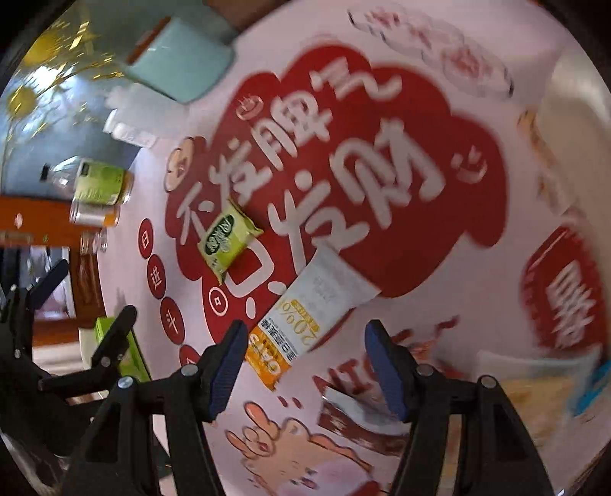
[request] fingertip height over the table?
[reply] approximately 4.3 cm
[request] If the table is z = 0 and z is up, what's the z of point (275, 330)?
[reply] approximately 1.8 cm
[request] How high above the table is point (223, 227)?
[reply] approximately 1.7 cm
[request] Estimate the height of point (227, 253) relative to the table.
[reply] approximately 1.5 cm
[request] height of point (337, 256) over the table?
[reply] approximately 0.0 cm
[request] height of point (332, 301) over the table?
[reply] approximately 1.7 cm
